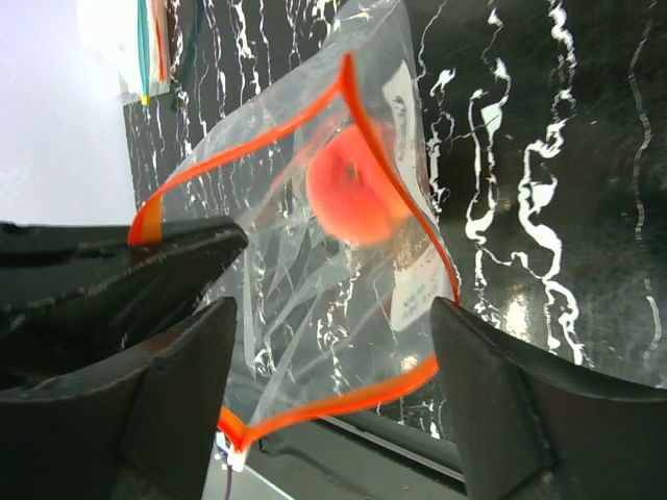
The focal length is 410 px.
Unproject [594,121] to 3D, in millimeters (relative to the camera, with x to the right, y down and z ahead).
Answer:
(149, -77, 233)

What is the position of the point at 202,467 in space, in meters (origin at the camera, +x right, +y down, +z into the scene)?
(-0.038, 0.059, 0.113)

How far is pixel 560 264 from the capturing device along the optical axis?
0.258m

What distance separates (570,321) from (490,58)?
0.590 feet

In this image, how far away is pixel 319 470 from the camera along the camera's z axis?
466 mm

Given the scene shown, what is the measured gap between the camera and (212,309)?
12.9 cm

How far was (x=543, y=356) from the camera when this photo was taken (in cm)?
9.1

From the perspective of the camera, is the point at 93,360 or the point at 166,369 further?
the point at 93,360

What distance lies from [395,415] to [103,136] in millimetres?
727

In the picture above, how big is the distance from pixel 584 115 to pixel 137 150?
2.281ft

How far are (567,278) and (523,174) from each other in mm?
72

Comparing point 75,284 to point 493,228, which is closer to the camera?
point 75,284

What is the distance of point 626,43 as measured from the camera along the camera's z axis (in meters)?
0.218

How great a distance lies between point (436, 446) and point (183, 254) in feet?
0.952

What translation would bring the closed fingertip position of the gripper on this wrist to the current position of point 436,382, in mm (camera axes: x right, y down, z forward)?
(84, 88, 190)

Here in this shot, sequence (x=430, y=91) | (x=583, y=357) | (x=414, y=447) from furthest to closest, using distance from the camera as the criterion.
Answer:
(x=414, y=447)
(x=430, y=91)
(x=583, y=357)

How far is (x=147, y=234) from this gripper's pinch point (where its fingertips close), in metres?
0.074

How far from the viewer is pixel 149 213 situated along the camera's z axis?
0.145 meters

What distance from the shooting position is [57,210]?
0.713 meters

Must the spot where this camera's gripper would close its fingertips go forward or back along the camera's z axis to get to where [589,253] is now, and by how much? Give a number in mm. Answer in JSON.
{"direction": "forward", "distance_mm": 96}

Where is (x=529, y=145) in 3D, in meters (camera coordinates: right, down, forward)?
(0.123, -0.070, 0.260)

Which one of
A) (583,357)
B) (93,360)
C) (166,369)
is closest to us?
(166,369)

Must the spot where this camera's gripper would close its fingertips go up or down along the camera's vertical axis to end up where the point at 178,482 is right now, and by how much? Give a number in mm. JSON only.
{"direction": "down", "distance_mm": 35}

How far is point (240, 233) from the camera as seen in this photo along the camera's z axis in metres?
0.178

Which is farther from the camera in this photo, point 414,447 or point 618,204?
point 414,447

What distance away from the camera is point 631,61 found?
0.218 metres

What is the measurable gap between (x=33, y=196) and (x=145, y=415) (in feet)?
2.578
